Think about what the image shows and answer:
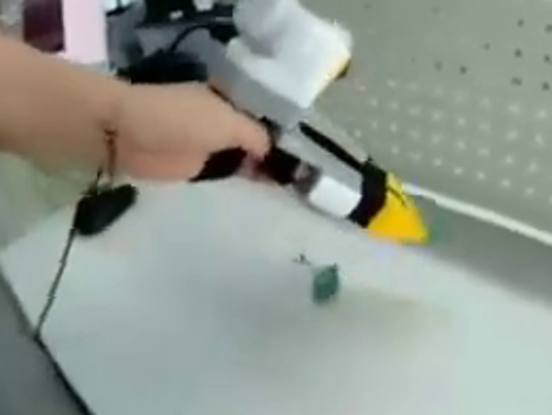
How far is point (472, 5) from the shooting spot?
330mm

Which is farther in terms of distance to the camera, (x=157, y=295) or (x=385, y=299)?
(x=157, y=295)

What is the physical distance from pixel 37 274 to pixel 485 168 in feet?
1.685

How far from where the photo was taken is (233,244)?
462 millimetres

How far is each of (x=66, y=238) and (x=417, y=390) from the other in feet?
1.520

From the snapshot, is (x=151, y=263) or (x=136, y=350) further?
(x=151, y=263)

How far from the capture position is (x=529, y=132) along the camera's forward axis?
34.7 centimetres

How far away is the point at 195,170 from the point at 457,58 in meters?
0.251

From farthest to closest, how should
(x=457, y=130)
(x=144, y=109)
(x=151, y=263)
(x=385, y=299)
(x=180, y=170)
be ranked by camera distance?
(x=151, y=263)
(x=457, y=130)
(x=385, y=299)
(x=180, y=170)
(x=144, y=109)

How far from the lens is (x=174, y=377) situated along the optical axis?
326mm

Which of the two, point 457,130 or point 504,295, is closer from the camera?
point 504,295

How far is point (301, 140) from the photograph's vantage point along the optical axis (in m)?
0.279

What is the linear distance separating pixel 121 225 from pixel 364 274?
0.313 metres

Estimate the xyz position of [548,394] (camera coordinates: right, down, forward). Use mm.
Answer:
(184, 128, 246)

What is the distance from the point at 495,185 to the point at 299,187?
22.7 cm

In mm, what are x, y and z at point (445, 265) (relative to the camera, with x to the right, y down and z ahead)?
(151, 51, 379)

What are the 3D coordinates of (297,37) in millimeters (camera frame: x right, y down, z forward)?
(10, -97, 244)

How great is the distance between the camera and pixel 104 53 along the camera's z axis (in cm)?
78.0

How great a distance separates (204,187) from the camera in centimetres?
58.0

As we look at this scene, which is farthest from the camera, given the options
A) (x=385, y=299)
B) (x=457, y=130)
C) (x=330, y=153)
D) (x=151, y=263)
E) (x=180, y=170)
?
(x=151, y=263)

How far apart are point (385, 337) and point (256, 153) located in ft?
0.554

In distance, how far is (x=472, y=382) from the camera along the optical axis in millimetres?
273

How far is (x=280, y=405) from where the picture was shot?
29.1 cm
